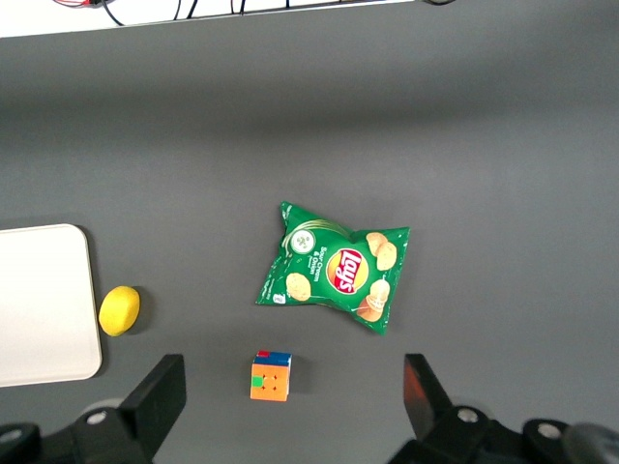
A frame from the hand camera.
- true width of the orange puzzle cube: 5.4 cm.
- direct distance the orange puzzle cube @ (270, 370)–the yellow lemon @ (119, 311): 24.6 cm.
